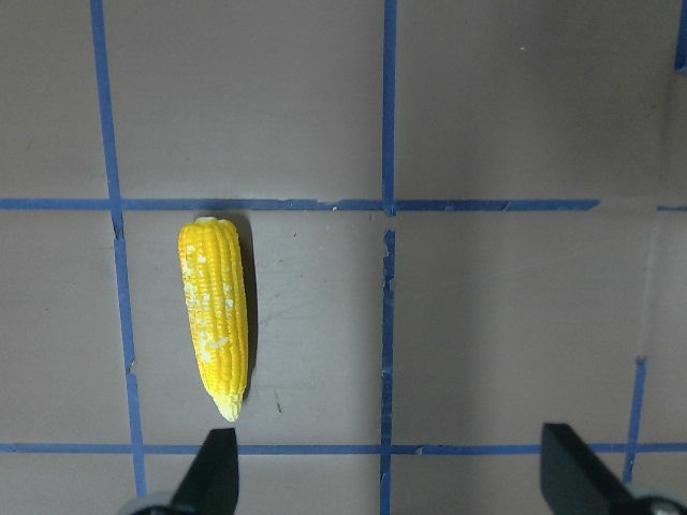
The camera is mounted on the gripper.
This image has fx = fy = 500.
Operator: From where this photo was taken, how far away is the point at [105, 224]? A rough figure will do. Spell it out.
Robot: Four hundred forty-four millimetres
Operator: The point at [513, 277] is how far from the camera? A rough figure will do. Spell it out.
Robot: Four hundred fifty-five millimetres
Operator: Roughly how far is the point at [573, 106] from the point at [513, 277] in the actual scene? A rough figure will do. Spell it out.
Robot: One hundred fifty-five millimetres
